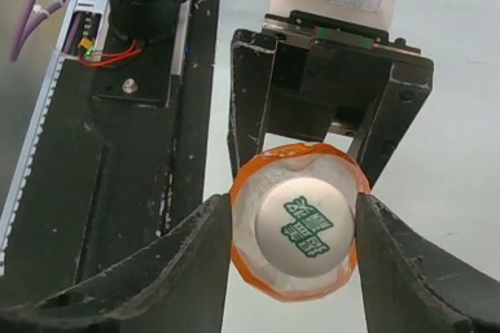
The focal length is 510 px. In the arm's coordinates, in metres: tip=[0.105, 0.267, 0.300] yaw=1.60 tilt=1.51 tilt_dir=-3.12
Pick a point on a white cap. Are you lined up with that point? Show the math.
White cap: at (306, 215)
Going straight down, the gripper lands at: (291, 204)
Error right in the image: about 0.004 m
Error up in the image: about -0.002 m
Image right, in the arm's axes = (cos(yaw), sin(yaw)) = (cos(1.60), sin(1.60)) = (-0.029, 1.000)
Image up, in the arm's axes = (-sin(yaw), cos(yaw)) = (-1.000, -0.029)
Move = error right * image right + error up * image up = 0.004 * (-0.029, 1.000) + (-0.002) * (-1.000, -0.029) = (0.002, 0.004) m
Target = tip + move = (0.105, 0.267) + (0.002, 0.004) = (0.107, 0.271) m
Distance to move = sqrt(0.002^2 + 0.004^2) = 0.004 m
Lined up (within 0.02 m)? 0.004 < 0.02, so yes
